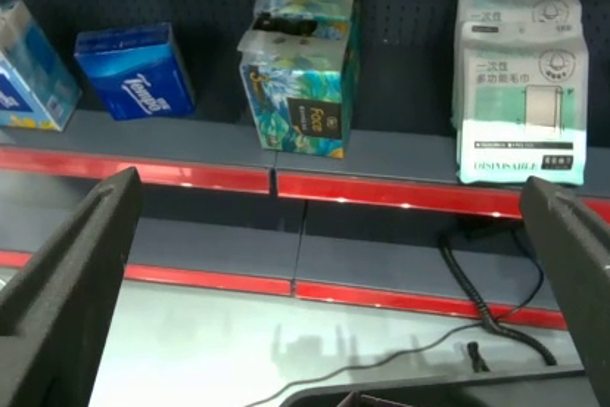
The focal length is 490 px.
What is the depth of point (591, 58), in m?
0.818
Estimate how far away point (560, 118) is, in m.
0.688
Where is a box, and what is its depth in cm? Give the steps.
Location: (130, 58)
Edges: (90, 79), (182, 67)
Size in the image = √((182 - 90)² + (79 - 67)²) = 93 px
Actual size ≈ 14.4 cm
Depth = focal length × actual size / size in the image = 490 × 14.4 / 93 = 75.9 cm
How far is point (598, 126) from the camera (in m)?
0.763
